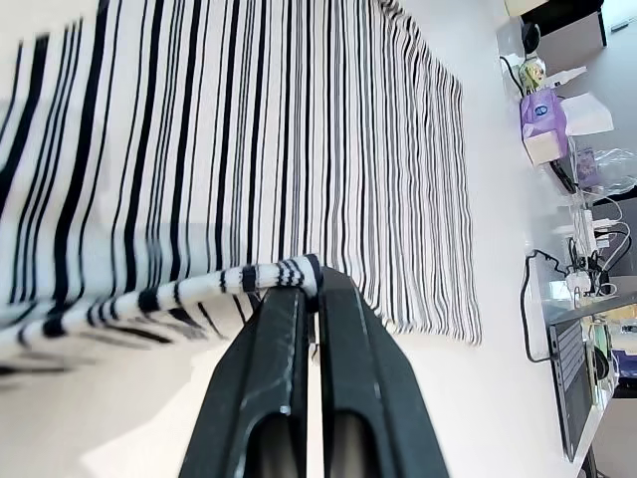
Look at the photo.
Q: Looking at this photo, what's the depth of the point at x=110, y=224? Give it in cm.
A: about 11.7 centimeters
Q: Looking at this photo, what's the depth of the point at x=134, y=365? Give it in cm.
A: about 11.6 centimeters
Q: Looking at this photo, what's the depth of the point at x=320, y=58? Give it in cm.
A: about 21.3 centimeters
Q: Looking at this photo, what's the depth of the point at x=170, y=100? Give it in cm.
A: about 13.8 centimeters
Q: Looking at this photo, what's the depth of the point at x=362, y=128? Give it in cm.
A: about 23.7 centimeters
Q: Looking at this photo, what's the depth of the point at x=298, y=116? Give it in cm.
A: about 19.0 centimeters
